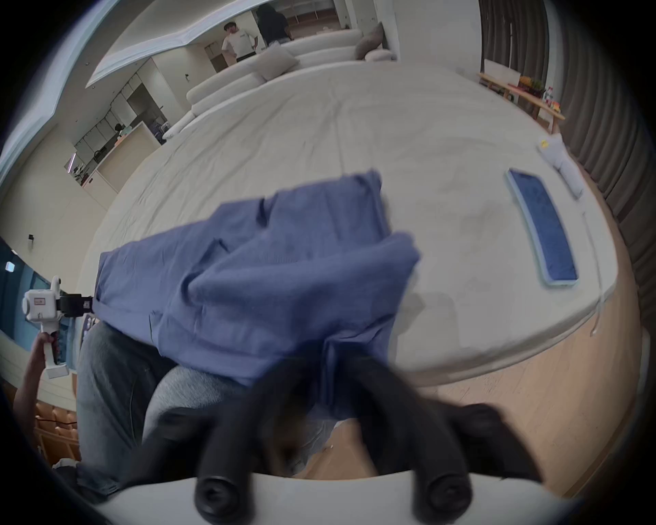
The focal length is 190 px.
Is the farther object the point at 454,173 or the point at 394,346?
the point at 454,173

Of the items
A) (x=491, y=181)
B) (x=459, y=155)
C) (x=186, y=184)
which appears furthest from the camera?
(x=186, y=184)

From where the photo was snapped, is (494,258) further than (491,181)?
No

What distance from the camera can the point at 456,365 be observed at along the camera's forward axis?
0.112 m

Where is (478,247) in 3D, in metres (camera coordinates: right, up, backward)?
(0.134, 0.013, -0.139)

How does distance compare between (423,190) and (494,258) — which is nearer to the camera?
(494,258)

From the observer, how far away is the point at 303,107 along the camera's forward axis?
0.330 m

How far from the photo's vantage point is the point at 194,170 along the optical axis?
1.049 feet

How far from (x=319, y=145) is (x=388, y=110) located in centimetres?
15.2

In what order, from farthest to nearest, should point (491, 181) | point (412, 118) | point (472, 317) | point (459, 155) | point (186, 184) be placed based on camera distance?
point (186, 184) > point (412, 118) > point (459, 155) > point (491, 181) > point (472, 317)

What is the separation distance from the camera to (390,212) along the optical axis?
0.564ft

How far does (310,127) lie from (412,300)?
30.4 cm

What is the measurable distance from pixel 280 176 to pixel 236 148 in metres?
0.179

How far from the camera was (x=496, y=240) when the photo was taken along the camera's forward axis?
0.446ft

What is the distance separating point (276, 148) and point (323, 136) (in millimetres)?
76

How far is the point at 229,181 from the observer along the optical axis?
0.255 meters

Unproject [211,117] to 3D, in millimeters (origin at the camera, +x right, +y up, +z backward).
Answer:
(-517, 647, -603)

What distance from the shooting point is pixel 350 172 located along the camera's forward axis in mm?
204

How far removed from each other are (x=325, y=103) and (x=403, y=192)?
1.005 ft

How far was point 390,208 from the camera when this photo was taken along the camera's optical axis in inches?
6.84

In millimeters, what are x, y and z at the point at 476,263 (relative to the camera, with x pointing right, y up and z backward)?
(127, -1, -134)

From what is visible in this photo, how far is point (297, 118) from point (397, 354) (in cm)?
40.4

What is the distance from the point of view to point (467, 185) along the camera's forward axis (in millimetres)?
165
